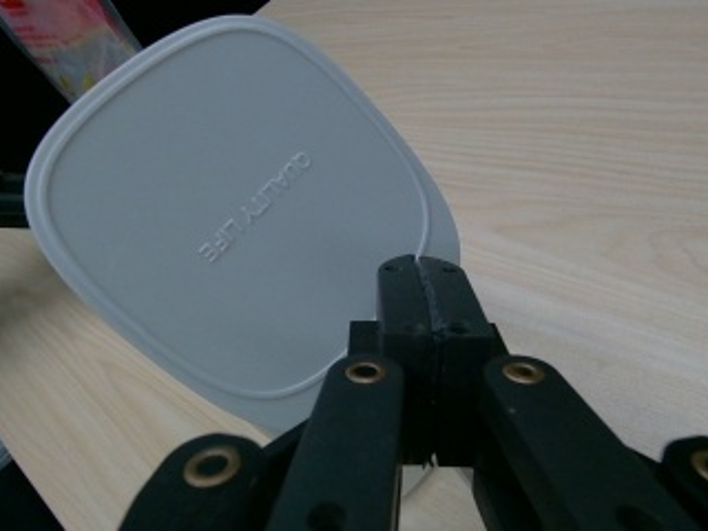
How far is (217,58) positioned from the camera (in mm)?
93

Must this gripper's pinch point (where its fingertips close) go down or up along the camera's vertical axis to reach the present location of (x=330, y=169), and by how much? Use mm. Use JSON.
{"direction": "up", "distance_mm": 29}

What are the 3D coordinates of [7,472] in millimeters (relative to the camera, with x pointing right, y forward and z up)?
(-273, 390, -164)

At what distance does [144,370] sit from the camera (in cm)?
29.5

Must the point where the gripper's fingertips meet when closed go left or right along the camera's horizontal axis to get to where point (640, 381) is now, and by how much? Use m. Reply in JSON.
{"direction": "right", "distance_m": 0.102}

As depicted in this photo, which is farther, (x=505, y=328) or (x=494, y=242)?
(x=494, y=242)

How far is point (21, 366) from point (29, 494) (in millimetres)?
97

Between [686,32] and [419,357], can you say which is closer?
[419,357]

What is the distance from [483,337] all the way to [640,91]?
296 millimetres

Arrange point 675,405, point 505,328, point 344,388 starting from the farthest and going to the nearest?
1. point 505,328
2. point 675,405
3. point 344,388

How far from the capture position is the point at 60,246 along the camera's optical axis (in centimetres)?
9.1

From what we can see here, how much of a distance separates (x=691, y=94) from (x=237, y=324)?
305mm

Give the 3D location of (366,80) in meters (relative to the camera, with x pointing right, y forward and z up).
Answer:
(0.011, 0.429, 0.165)

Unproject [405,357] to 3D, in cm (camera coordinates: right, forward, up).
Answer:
(0.9, 7.8, -1.5)

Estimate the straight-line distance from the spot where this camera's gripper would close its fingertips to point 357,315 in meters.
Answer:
0.022

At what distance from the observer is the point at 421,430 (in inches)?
3.22

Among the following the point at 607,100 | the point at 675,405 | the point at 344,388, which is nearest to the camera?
the point at 344,388

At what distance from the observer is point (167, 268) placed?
0.324ft

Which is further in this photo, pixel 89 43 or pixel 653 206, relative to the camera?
pixel 89 43

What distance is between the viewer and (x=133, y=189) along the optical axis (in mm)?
94

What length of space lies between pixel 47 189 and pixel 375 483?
0.079m

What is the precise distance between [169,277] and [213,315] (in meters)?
0.014

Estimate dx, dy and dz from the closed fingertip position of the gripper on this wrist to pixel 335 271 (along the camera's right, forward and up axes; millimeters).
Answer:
(-18, 9, 5)

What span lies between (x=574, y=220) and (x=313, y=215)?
18.7cm

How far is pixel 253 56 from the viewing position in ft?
0.311

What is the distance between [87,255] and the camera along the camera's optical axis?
3.68 inches

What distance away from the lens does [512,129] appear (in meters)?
0.315
